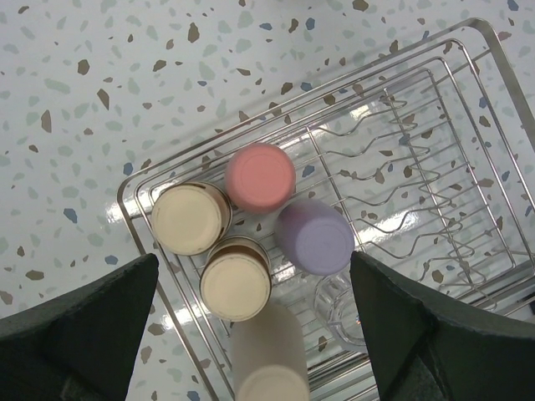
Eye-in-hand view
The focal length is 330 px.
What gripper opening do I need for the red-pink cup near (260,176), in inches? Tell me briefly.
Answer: Somewhere near 2.4 in.
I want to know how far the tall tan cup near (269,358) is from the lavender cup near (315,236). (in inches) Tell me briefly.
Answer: roughly 4.3 in
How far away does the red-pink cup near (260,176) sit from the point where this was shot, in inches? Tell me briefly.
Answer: Around 10.9 in.
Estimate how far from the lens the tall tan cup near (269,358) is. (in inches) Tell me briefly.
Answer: Looks like 10.6 in.
